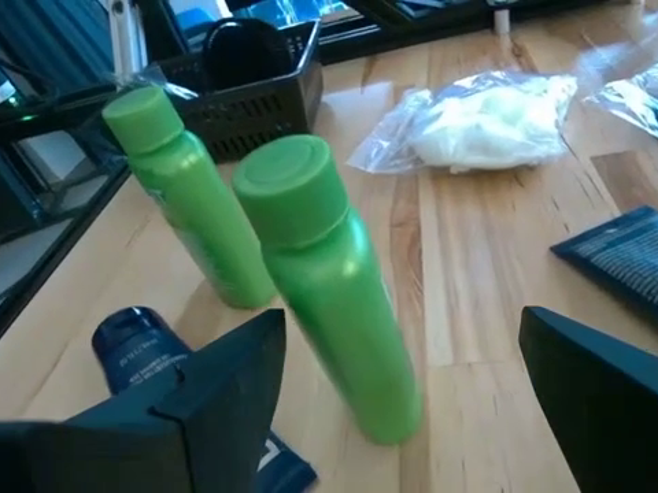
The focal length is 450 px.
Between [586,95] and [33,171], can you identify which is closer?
[586,95]

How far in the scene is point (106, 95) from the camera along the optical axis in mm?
495

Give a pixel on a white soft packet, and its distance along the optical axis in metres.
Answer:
(491, 117), 0.217 metres

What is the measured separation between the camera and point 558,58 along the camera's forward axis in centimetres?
29.9

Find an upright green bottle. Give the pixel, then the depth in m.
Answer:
(332, 301), 0.100 m

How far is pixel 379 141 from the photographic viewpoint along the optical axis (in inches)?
10.46

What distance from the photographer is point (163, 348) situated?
0.570 feet

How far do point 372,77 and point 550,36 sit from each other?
0.469ft

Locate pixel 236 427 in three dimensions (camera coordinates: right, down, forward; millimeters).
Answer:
(-15, 31, 77)

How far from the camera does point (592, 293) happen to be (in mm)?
157

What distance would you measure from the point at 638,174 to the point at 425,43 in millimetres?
256

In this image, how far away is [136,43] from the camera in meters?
0.396

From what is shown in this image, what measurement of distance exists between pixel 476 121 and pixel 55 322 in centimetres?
24.3

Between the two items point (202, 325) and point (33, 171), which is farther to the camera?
point (33, 171)

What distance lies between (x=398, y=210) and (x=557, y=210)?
0.076 meters

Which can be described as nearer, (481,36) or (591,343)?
(591,343)

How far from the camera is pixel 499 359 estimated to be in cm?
15.0

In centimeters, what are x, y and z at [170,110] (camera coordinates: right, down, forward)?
(-5.6, -4.8, 16.2)

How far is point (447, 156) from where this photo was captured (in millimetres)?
224
